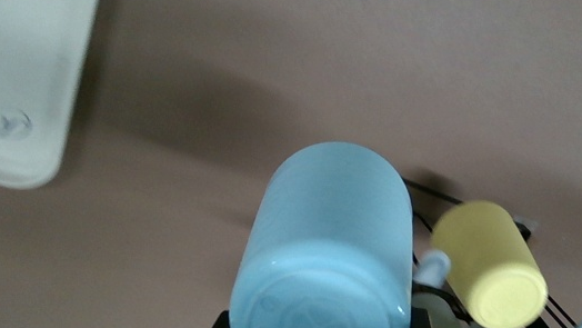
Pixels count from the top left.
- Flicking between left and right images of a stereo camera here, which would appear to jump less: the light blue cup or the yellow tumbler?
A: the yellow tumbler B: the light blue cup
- A
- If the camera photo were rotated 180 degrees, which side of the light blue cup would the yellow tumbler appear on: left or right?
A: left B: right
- A
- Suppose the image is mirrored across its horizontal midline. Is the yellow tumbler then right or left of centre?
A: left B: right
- B
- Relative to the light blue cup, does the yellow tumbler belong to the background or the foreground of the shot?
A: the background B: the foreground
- A
